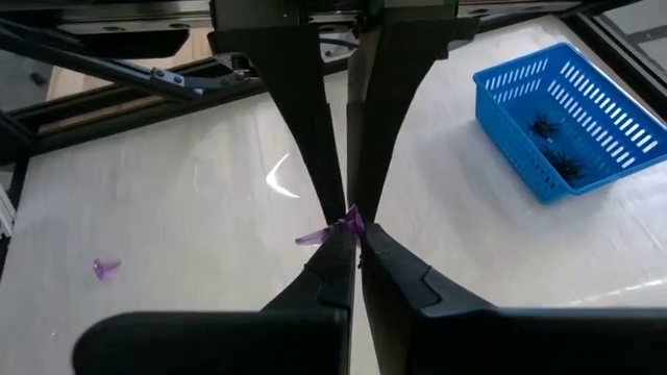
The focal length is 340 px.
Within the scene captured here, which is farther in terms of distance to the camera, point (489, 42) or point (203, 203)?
point (489, 42)

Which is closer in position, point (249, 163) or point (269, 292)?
point (269, 292)

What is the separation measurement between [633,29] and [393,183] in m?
1.981

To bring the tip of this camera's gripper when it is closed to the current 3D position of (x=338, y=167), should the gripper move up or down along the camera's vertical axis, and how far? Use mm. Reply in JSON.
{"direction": "up", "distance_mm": 25}

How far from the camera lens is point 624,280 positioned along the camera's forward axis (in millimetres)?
289

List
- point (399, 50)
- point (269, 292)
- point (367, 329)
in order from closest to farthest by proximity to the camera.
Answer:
point (399, 50), point (367, 329), point (269, 292)

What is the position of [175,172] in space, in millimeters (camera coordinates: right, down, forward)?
(-182, -17, 393)

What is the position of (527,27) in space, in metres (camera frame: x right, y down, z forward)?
(0.263, -0.214, 0.452)

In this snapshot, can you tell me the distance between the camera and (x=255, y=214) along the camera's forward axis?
0.355 metres

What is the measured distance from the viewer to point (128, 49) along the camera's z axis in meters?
0.128

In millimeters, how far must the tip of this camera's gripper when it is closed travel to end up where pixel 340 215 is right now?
15

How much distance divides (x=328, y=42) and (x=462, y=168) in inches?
8.70

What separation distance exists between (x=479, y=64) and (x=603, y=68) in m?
0.143

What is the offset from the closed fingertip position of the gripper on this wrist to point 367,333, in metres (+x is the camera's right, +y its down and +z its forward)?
(0.019, 0.107, 0.179)

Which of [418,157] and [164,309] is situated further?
[418,157]

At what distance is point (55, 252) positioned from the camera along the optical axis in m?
0.357

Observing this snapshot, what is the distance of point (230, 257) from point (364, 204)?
0.252 metres

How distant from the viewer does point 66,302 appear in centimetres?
32.9

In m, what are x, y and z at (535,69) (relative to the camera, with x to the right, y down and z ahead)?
(0.220, -0.128, 0.365)

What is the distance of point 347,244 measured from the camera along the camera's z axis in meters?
0.090

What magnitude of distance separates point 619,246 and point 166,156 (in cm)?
47.9

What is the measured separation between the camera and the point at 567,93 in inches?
14.32

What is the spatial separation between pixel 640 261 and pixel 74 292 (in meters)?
0.530

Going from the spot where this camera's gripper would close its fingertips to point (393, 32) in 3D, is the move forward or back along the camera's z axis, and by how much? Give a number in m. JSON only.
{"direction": "back", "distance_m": 0.019}

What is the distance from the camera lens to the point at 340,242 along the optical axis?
0.298 ft

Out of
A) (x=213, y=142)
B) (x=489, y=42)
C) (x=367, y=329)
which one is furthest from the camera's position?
(x=489, y=42)

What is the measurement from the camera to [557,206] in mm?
327
